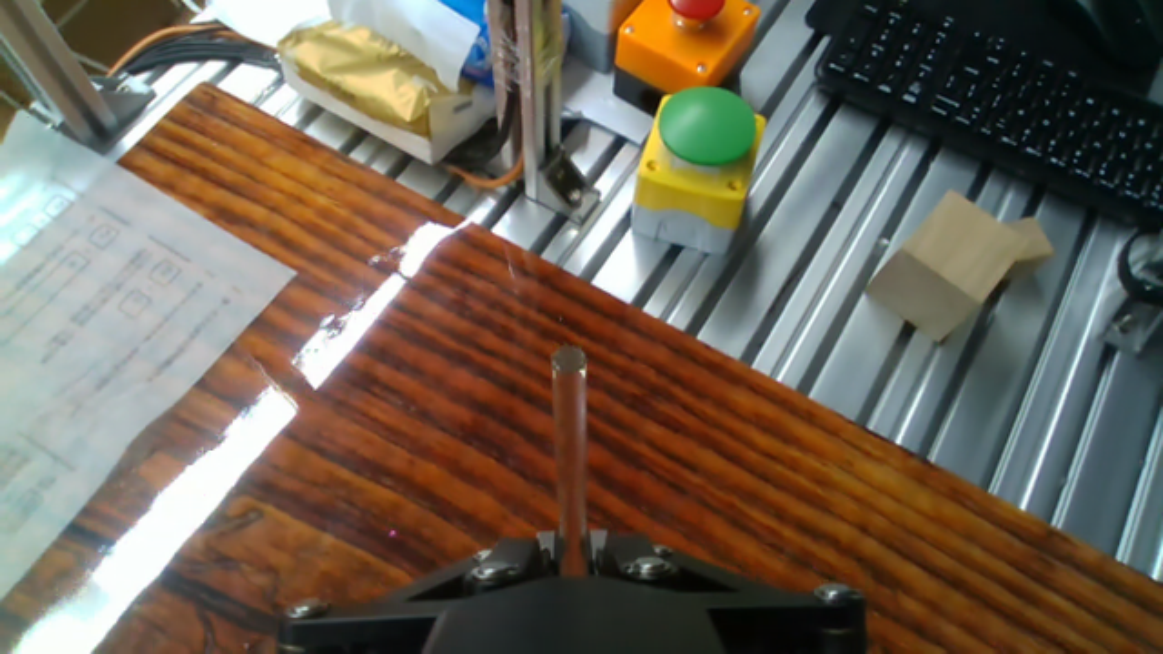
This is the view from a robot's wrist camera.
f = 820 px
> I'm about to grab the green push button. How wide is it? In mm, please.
From the image, the width of the green push button is estimated at 58 millimetres.
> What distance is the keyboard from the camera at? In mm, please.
The depth of the keyboard is 619 millimetres.
